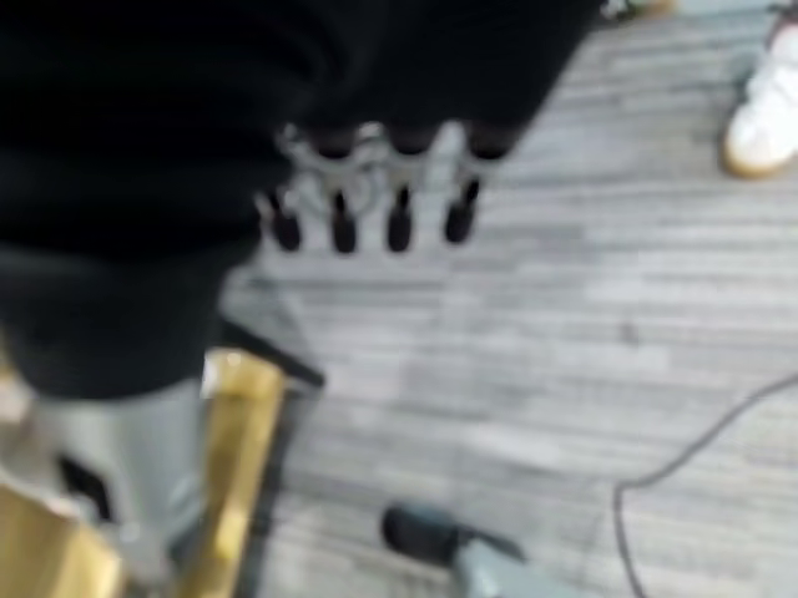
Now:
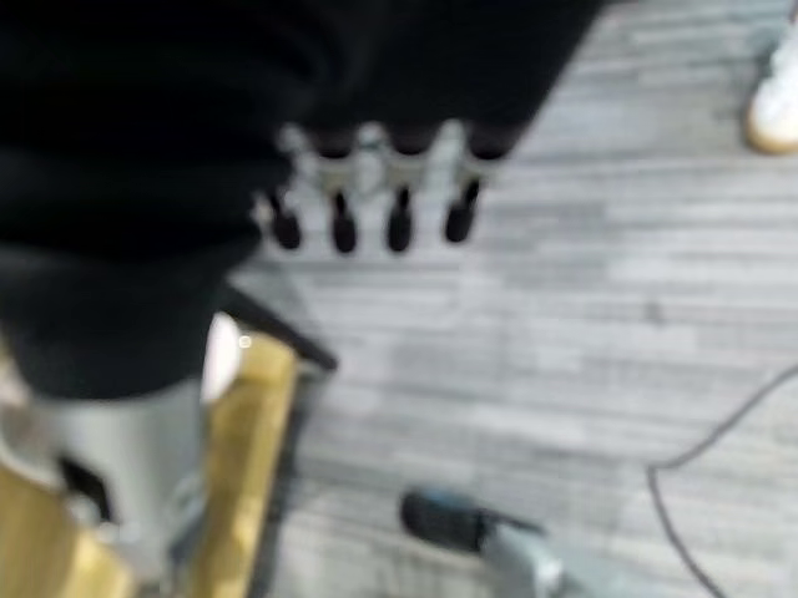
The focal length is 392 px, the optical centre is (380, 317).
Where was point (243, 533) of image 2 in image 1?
[227, 547]
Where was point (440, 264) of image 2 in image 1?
[425, 283]
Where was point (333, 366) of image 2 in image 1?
[320, 383]
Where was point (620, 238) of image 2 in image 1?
[597, 260]
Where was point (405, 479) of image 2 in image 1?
[387, 494]
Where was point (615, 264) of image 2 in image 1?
[592, 285]
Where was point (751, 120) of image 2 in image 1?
[727, 144]
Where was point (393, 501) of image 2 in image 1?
[375, 516]
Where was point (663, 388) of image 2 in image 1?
[637, 407]
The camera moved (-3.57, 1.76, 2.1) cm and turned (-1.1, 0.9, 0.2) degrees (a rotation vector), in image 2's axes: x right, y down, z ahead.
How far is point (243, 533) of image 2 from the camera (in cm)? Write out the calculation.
Match in image 1: (227, 547)
Lens distortion: small
Without the rotation = (227, 547) rotated by (1.1, -0.9, -0.2) degrees = (222, 539)
Parallax in x = 222 - 243 = -21 px
Pixels from centre = 222 - 380 = -158 px
Depth = (focal length * move right - pixels from centre * move ahead) / parallax = (392 * (-3.57) - (-158) * 2.1) / (-21) = (-1399.44 - (-331.8)) / (-21) = -1067.64 / (-21) = 50.8 cm
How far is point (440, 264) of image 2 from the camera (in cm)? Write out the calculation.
Match in image 1: (425, 283)
Lens distortion: small
Without the rotation = (425, 283) rotated by (1.1, -0.9, -0.2) degrees = (419, 275)
Parallax in x = 419 - 440 = -21 px
Pixels from centre = 419 - 380 = 39 px
Depth = (focal length * move right - pixels from centre * move ahead) / parallax = (392 * (-3.57) - 39 * 2.1) / (-21) = (-1399.44 - 81.9) / (-21) = -1481.34 / (-21) = 70.5 cm
